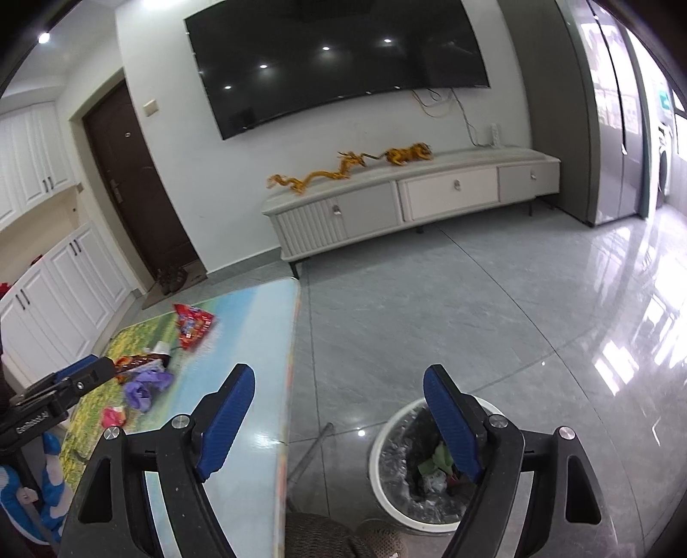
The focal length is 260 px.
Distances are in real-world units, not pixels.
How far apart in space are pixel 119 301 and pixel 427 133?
2.77m

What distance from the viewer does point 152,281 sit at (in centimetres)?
217.2

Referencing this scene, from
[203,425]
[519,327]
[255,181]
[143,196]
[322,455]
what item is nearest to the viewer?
[203,425]

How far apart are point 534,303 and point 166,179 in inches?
77.97

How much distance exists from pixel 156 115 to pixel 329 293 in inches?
57.83

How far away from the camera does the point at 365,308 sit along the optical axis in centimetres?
107.2

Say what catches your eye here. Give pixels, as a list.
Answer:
- clear bag (387,451)

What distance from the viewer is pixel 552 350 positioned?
656 mm

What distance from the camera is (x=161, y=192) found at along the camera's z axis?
5.827 feet

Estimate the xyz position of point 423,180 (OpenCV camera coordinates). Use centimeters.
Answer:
(40.8, -57.9, 114.7)

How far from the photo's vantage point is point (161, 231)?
197.8 centimetres

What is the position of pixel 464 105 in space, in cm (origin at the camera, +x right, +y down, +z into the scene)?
(75.2, -116.4, 113.4)

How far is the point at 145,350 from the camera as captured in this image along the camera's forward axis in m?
0.40

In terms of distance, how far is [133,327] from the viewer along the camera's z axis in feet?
1.76

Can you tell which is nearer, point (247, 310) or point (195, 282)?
point (247, 310)

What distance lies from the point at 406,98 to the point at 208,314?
1464mm

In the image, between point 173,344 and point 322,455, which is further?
point 322,455

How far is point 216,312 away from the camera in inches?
18.23
